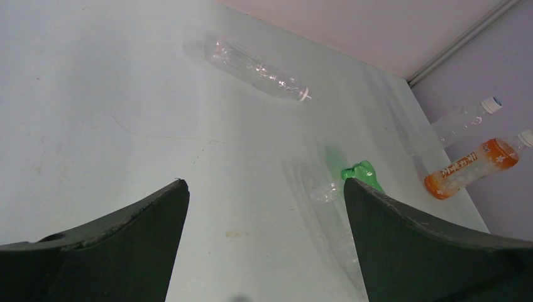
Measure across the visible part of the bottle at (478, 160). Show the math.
Physical size ≈ 5.3 cm
Opposite edges: (474, 150), (486, 175)
Size in the image = √((486 − 474)² + (175 − 150)²) = 28 px
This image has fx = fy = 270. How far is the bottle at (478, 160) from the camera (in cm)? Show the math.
Distance from the camera = focal length × physical size / size in the image = 270 × 5.3 / 28 = 51.1 cm
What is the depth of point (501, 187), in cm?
73.9
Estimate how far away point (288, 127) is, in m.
0.520
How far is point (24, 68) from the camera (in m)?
0.337
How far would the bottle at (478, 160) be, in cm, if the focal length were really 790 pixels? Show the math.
Distance from the camera = focal length × physical size / size in the image = 790 × 5.3 / 28 = 149.5 cm
